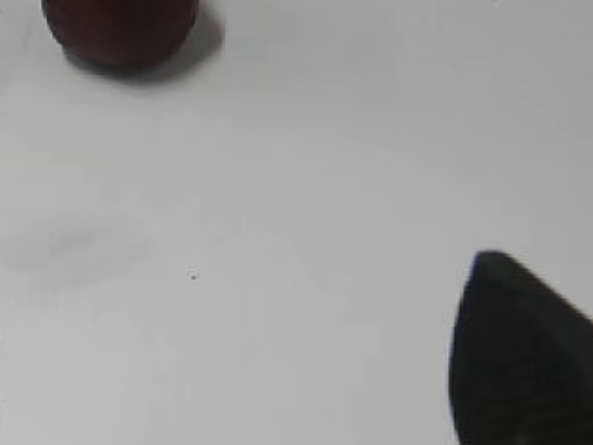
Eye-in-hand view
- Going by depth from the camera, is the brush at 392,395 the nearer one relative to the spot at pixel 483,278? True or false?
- I don't see the brush anywhere in the frame.
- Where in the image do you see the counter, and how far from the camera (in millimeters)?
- 475,61, 418 mm
